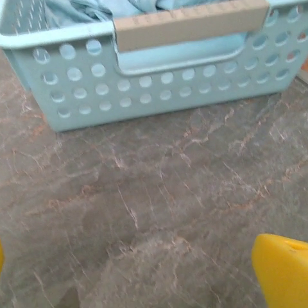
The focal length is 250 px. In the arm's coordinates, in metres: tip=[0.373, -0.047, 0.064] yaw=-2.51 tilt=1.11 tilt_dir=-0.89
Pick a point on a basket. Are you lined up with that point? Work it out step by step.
Basket: at (162, 71)
Where the gripper would land if it went straight down: (137, 275)
Error right in the image: about 0.023 m
Error up in the image: about 0.108 m
Image right, in the arm's axes = (cos(yaw), sin(yaw)) = (cos(-2.51), sin(-2.51)) = (-0.807, -0.590)
Image up, in the arm's axes = (-sin(yaw), cos(yaw)) = (0.590, -0.807)
Move = error right * image right + error up * image up = 0.023 * (-0.807, -0.590) + 0.108 * (0.590, -0.807) = (0.045, -0.101) m
New position = tip + move = (0.373, -0.047) + (0.045, -0.101) = (0.418, -0.148) m
Length of the move = sqrt(0.045^2 + (-0.101)^2) = 0.111 m
Lined up (within 0.02 m)? 0.111 >= 0.02, so no
